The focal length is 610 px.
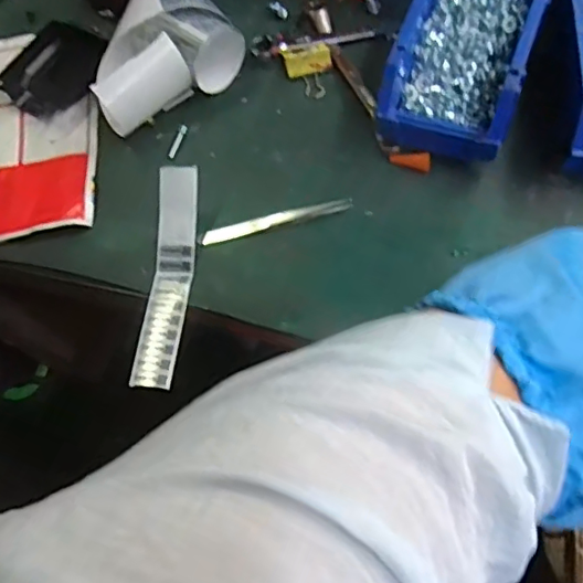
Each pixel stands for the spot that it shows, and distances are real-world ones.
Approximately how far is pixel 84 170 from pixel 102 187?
2.5 centimetres

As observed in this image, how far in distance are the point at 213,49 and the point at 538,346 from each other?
436mm

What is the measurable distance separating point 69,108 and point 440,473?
1.796 ft

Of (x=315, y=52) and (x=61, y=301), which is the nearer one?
(x=315, y=52)

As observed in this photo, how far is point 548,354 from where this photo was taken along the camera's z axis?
0.197 metres

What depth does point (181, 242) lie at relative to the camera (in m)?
0.501

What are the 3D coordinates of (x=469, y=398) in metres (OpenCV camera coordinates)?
(0.052, 0.031, 0.178)

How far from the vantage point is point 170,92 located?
0.560 metres

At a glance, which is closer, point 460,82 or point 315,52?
point 460,82

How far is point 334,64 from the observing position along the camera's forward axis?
0.570 m

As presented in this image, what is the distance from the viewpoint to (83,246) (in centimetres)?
52.6

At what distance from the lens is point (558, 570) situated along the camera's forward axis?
81.8cm

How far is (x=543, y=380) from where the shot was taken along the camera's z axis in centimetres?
19.6

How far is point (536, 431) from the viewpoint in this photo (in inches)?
7.26

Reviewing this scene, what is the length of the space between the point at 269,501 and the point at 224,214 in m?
0.406

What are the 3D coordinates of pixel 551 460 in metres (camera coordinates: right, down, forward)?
(0.079, 0.052, 0.187)

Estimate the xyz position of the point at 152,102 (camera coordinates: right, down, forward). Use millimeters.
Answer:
(-124, -170, 551)

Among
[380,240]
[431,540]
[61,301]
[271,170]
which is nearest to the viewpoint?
[431,540]

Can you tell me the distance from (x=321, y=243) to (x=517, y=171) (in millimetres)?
173

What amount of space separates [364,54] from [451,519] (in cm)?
51.7

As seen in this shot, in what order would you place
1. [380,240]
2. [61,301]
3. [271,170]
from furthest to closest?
[61,301]
[271,170]
[380,240]

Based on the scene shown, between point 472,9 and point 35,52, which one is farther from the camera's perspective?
point 35,52

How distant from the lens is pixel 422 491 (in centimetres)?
15.8
